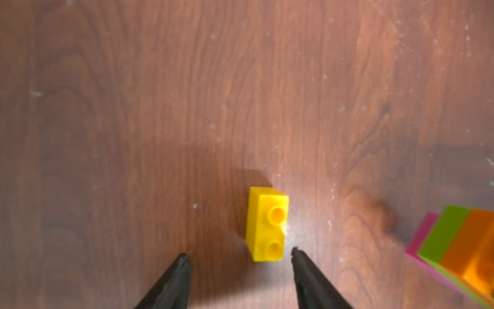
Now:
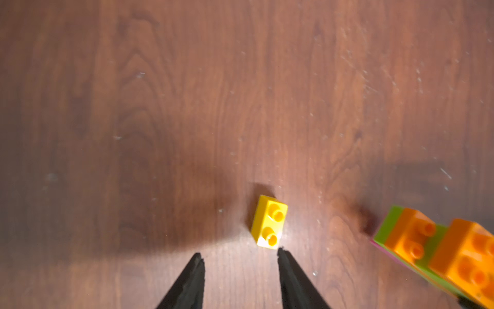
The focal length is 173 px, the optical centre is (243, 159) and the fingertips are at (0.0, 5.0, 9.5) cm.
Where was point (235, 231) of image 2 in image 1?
[216, 235]
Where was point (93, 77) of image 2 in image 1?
out of view
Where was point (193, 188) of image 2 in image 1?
[154, 174]
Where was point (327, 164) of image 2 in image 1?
[344, 146]
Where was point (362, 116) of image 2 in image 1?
[393, 83]
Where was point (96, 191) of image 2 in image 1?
[3, 173]
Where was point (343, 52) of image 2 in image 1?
out of view
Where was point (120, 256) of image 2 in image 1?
[44, 267]
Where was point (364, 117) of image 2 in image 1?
[395, 85]
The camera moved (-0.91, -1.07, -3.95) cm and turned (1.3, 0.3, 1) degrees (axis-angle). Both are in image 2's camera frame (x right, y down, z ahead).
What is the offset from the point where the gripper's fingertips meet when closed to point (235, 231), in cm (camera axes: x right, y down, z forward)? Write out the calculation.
Same point in image 1: (216, 235)
Lens distortion: small
Without the rotation = (216, 235) rotated by (-1.3, -0.3, -1) degrees = (216, 240)
Shift in x = 216 - 235 = -19 px
Pixels from centre = 216 - 243 = -27 px
Depth = (focal length * move right - pixels from centre * move ahead) / shift = (173 * (-0.91) - (-27) * (-3.95)) / (-19) = (-157.43 - 106.65) / (-19) = -264.08 / (-19) = 13.9 cm
Right of the camera: about -0.6 cm
Down from the camera: about 5.4 cm
Offset = (right, down, depth) - fingertips = (-0.6, 5.4, 13.9) - (0.0, 5.0, 9.5) = (-0.6, 0.4, 4.4) cm
If I closed now, would that point be between the fingertips? no
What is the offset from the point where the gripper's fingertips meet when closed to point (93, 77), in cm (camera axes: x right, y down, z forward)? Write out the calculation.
Same point in image 1: out of view, so can't triangulate
Estimated depth: about 11.4 cm
Right of the camera: about -9.9 cm
Down from the camera: about -5.1 cm
Offset = (right, down, depth) - fingertips = (-9.9, -5.1, 11.4) - (0.0, 5.0, 9.5) = (-9.9, -10.1, 1.9) cm
If I closed now, would that point be between the fingertips? no
